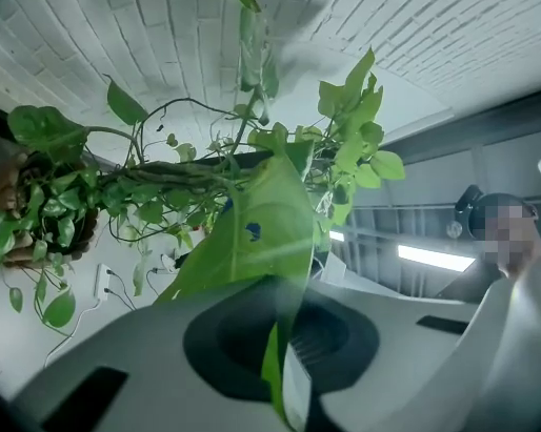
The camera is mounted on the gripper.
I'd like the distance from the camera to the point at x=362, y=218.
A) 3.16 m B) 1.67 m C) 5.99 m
A
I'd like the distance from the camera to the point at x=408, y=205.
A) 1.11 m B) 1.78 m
B
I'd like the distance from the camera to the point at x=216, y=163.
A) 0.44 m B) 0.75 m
A
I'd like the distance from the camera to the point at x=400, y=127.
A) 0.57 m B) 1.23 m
B
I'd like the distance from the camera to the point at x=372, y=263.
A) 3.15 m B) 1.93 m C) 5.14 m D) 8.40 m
A
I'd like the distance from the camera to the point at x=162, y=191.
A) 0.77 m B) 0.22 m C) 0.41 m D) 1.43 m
C
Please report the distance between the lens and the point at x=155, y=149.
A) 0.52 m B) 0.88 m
B
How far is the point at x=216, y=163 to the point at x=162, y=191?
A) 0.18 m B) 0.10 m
A
